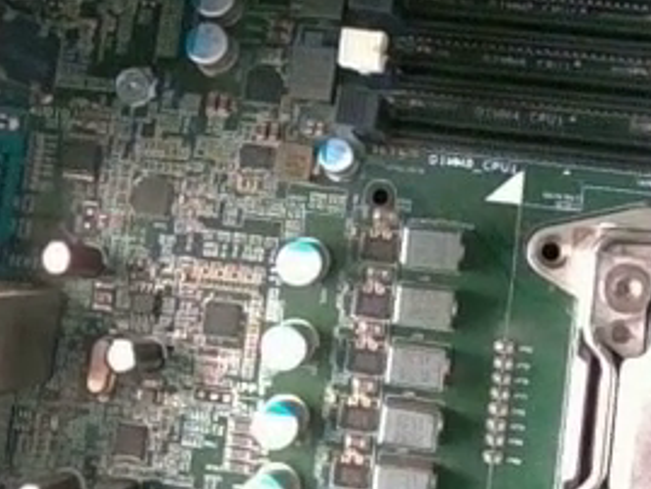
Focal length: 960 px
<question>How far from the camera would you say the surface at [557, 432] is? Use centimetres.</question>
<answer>Approximately 17.0 cm.</answer>
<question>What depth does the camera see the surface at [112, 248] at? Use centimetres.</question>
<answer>Approximately 18.5 cm.</answer>
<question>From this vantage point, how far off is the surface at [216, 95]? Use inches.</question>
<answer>Approximately 7.1 in.</answer>
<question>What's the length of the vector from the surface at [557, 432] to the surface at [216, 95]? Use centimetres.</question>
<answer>Approximately 8.7 cm.</answer>
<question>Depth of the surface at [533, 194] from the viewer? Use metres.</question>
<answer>Approximately 0.171 m.</answer>
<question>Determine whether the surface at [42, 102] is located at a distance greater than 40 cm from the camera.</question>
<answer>No.</answer>
